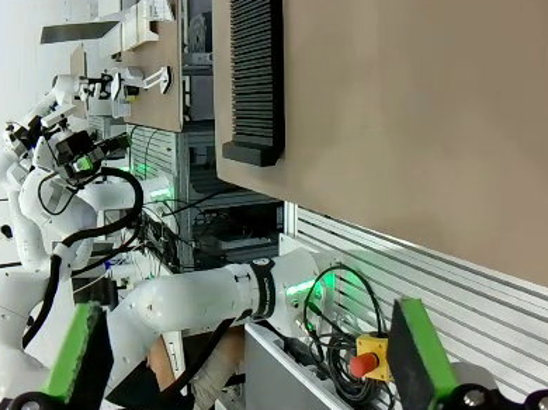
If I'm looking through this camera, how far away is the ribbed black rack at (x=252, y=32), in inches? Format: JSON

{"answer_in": 35.5}

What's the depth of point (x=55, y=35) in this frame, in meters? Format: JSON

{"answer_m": 2.074}

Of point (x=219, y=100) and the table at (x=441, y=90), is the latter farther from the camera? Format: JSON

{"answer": false}

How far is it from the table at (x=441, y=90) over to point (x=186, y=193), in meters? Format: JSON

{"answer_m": 1.639}

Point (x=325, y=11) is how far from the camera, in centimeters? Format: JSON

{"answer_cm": 72.7}

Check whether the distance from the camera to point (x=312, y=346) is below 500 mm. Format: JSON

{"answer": false}

